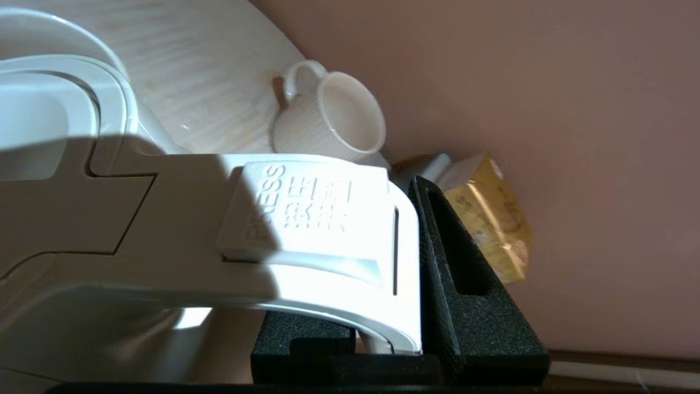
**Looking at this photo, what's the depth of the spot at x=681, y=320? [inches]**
22.2 in

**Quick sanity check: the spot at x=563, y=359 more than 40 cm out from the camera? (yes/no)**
Yes

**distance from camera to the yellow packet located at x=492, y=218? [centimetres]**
39.6 cm

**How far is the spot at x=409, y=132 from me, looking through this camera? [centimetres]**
50.6 cm

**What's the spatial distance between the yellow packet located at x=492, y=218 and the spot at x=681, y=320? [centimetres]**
44.5 cm

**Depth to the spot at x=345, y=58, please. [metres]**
0.465 m

